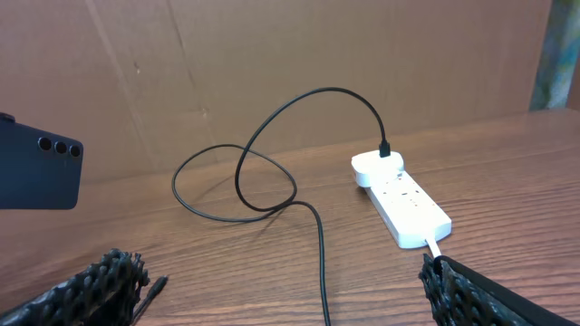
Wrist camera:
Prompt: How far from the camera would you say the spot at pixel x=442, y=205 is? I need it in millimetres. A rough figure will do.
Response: About 385mm

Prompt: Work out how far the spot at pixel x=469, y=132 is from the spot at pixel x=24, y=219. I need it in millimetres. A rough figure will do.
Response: About 880mm

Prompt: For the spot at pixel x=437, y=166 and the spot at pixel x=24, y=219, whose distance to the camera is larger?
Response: The spot at pixel x=24, y=219

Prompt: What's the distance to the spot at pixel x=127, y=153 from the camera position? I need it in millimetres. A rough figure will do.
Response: About 644mm

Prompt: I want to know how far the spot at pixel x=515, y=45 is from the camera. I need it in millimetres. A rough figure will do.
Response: About 537mm

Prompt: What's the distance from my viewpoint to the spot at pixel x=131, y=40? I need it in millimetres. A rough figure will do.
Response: About 539mm

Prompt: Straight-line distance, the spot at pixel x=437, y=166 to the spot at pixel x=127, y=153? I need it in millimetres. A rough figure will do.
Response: About 618mm

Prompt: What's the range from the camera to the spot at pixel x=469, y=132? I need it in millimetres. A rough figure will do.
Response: About 558mm

